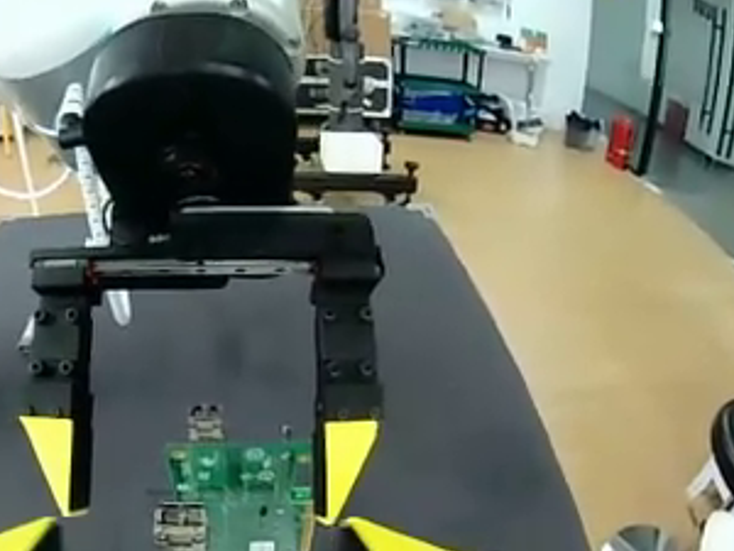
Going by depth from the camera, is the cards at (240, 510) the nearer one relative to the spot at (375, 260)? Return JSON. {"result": false}
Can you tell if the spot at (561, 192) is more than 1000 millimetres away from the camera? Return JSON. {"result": true}
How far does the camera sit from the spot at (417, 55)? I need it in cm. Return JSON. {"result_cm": 378.6}
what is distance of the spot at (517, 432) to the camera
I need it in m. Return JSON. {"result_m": 0.423}
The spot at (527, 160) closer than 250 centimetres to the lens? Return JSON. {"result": false}
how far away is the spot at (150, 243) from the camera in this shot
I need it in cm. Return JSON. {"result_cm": 18.2}
